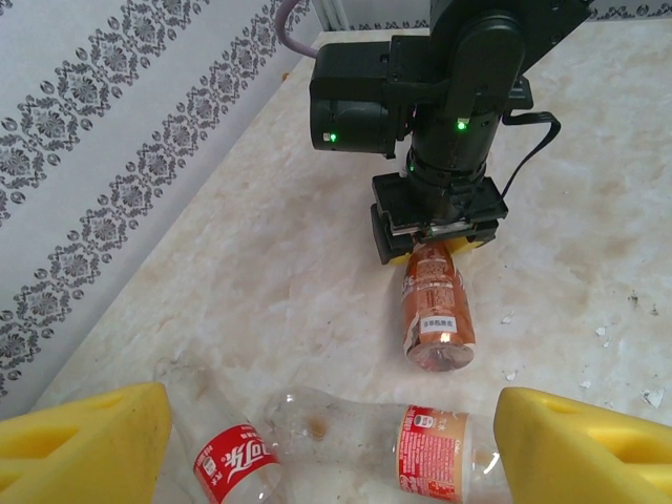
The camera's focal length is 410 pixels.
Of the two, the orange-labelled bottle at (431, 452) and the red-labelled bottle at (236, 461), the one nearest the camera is the orange-labelled bottle.
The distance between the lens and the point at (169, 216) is 638 millimetres.
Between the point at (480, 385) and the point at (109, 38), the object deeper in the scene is the point at (109, 38).
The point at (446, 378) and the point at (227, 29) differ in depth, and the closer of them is the point at (446, 378).
